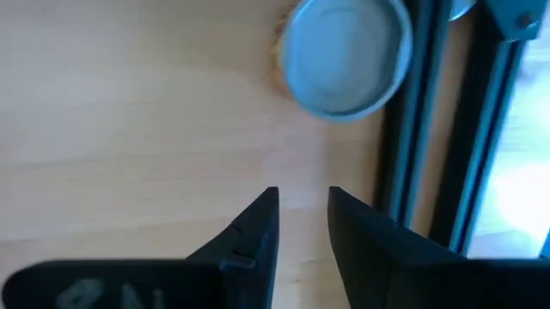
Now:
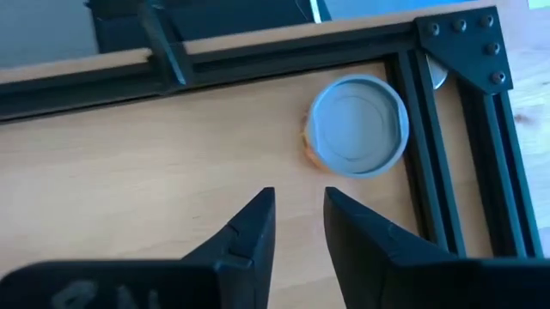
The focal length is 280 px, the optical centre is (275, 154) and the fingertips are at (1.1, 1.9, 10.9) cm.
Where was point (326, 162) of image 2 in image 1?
[298, 95]
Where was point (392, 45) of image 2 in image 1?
out of view
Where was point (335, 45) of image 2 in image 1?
out of view
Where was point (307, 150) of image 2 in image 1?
[276, 73]
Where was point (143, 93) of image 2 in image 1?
out of view
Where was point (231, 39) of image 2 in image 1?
out of view
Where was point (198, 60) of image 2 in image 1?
out of view
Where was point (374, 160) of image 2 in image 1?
[354, 99]
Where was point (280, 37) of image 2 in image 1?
out of view
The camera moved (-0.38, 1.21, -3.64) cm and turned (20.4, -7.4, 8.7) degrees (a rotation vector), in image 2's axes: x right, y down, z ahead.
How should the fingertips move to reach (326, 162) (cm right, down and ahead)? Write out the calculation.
Match in image 1: (298, 95)
Lens distortion: small
Corrected for the turn = (298, 95) rotated by (-20.4, 7.4, -8.7) degrees = (333, 190)
Disparity in y = 190 - 162 = 28 px
Pixels from centre = 190 - 154 = 36 px
Depth = (focal length × move down - pixels from centre × move ahead) / disparity = (280 × 1.21 - 36 × (-3.64)) / 28 = (338.8 - (-131.04)) / 28 = 469.84 / 28 = 16.8 cm
Right of the camera = (x - centre x) × depth / focal length = (326 - 275) × 16.8 / 280 = 3.1 cm
Down from the camera = (y - centre y) × depth / focal length = (162 - 154) × 16.8 / 280 = 0.5 cm
From the fingertips = (right, down, depth) - fingertips = (3.1, 0.5, 16.8) - (1.1, 1.9, 10.9) = (2.0, -1.4, 5.9) cm
Between the fingers? no
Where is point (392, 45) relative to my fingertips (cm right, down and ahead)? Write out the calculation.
Match in image 1: out of view, so can't triangulate
Estimated depth ≈ 19.2 cm
Right of the camera = (x - centre x) × depth / focal length = (392 - 275) × 19.2 / 280 = 8.0 cm
Down from the camera = (y - centre y) × depth / focal length = (45 - 154) × 19.2 / 280 = -7.5 cm
From the fingertips = (right, down, depth) - fingertips = (8.0, -7.5, 19.2) - (1.1, 1.9, 10.9) = (6.9, -9.4, 8.3) cm
Between the fingers? no
